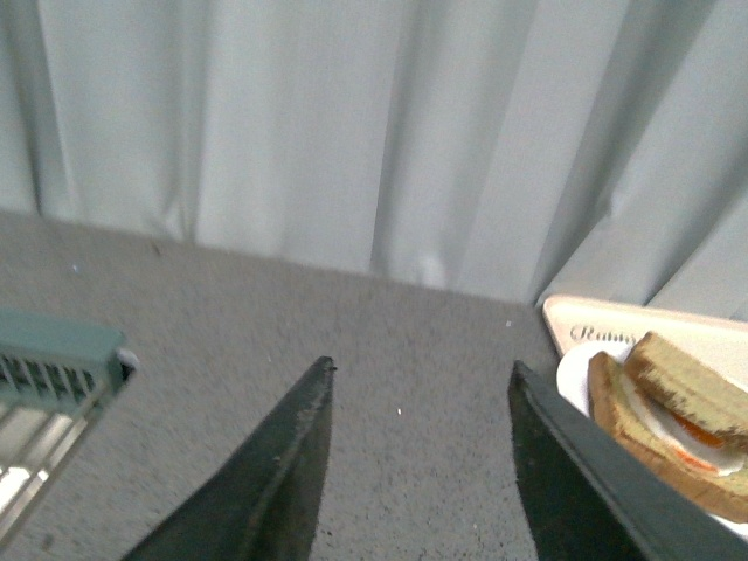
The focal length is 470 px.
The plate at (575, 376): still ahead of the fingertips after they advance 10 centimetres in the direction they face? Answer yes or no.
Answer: yes
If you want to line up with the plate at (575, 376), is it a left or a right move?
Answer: Right, that's it.
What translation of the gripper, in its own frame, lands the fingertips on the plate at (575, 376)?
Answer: It's 18.9 centimetres to the right, 23.4 centimetres down and 27.3 centimetres forward.
